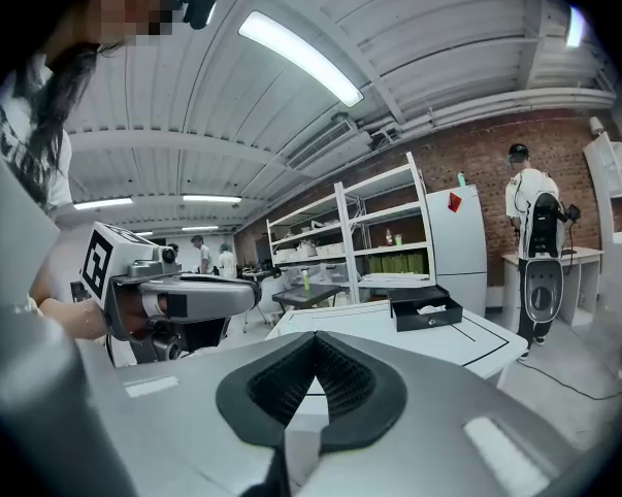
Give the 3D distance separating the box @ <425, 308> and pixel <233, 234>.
Around 6.70 m.
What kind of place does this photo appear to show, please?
It shows a large indoor workspace with a brick wall, a white ceiling and strip lights.
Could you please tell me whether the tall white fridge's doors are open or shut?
They are shut.
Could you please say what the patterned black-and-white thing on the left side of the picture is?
It is a black-and-white square visual marker mounted on a gripper device.
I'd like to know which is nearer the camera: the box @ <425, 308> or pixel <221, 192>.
The box @ <425, 308>.
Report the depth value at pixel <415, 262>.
Around 1.69 m.
